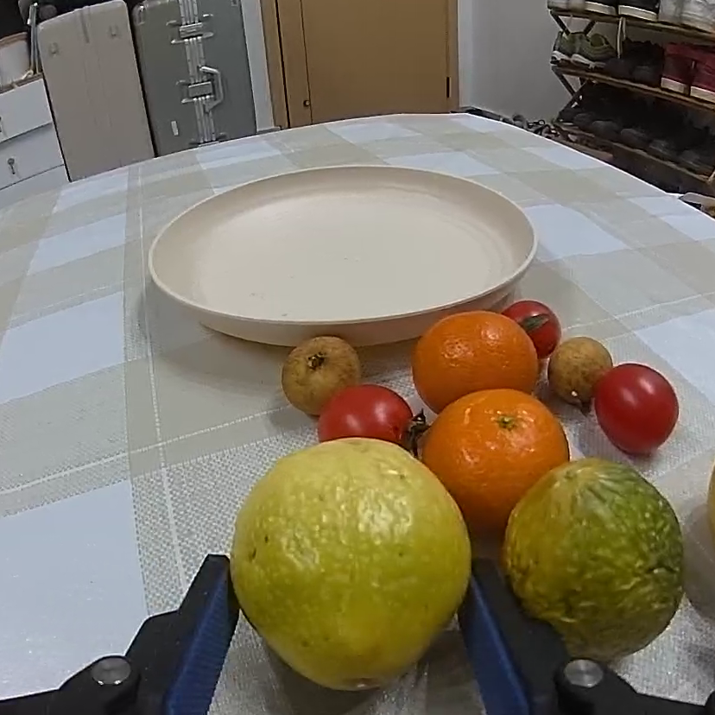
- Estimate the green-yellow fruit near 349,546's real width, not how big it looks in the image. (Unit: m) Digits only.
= 0.051
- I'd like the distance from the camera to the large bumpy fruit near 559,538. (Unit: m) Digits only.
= 0.104
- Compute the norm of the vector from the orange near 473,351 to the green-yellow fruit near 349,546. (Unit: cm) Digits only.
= 9.5
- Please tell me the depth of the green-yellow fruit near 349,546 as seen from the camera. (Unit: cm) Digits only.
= 10.1
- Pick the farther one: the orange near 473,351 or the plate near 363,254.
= plate
